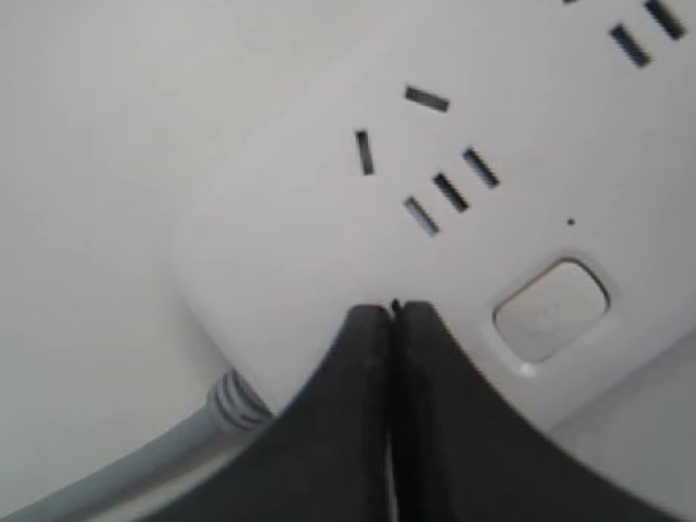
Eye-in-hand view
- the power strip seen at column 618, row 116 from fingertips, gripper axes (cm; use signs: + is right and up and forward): [+3.2, +4.3, +0.6]
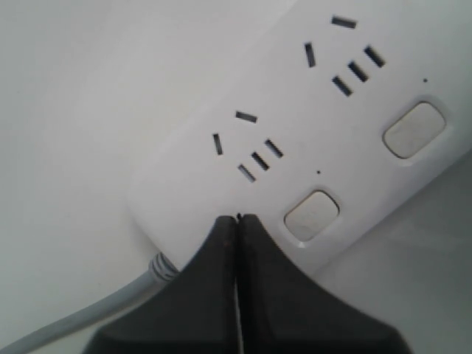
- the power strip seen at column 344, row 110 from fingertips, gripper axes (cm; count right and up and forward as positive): [+3.2, +4.7, +0.8]
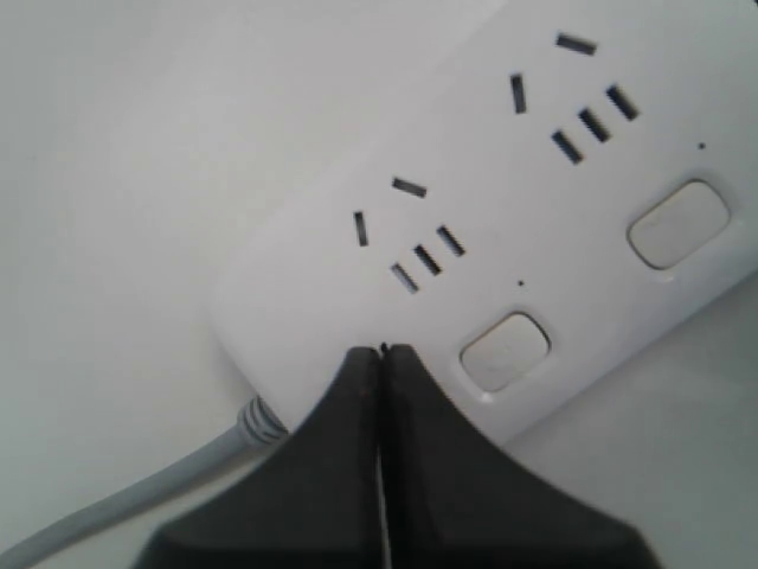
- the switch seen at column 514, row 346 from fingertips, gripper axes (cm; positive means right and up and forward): [+2.6, +1.5, +0.2]
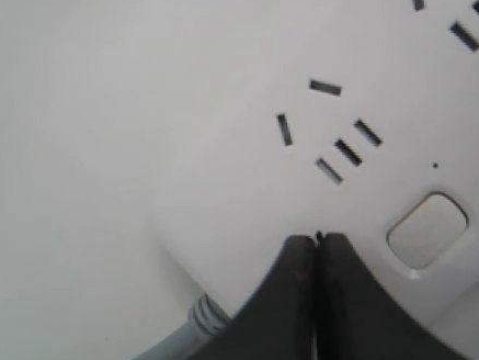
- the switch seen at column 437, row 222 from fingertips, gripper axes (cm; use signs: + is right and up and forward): [+2.5, +1.7, +0.3]
